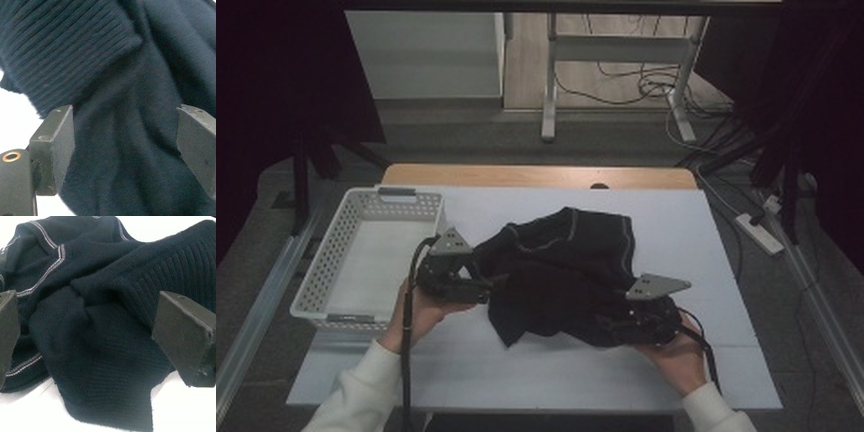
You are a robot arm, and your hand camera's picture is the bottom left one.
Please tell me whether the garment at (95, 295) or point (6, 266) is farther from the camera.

I think point (6, 266).

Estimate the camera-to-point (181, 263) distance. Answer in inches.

Around 6.4 inches.

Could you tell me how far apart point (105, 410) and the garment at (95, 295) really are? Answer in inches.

That's roughly 4.1 inches.

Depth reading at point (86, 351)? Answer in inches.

It's 6.7 inches away.

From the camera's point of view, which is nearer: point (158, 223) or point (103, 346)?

The closer one is point (103, 346).

